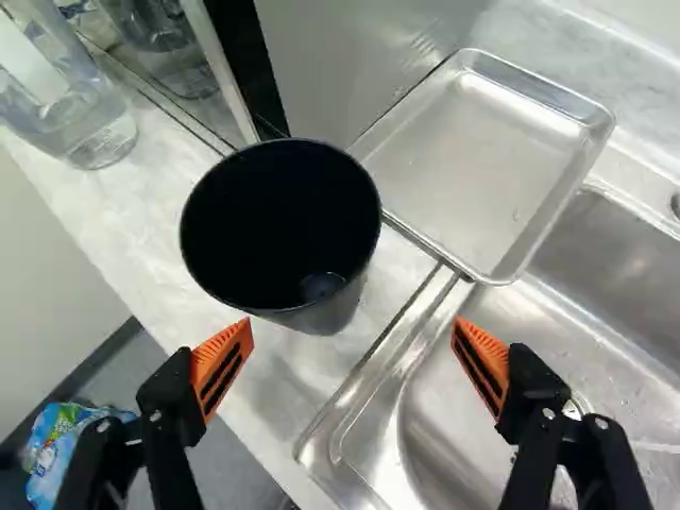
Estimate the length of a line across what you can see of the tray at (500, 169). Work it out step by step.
Real size ≈ 23.5 cm
Edge pixels: (399, 103), (562, 210)
Size in pixels = √((562 - 399)² + (210 - 103)²) = 195 px
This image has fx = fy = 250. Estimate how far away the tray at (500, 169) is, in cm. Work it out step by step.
Distance = focal length · real size / size in pixels = 250 · 23.5 / 195 = 30.1 cm
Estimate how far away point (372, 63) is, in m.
0.239
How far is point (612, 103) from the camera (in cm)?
32.5
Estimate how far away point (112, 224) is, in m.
0.306
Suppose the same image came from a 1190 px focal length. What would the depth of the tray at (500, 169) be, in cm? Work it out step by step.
Distance = focal length · real size / size in pixels = 1190 · 23.5 / 195 = 143.4 cm
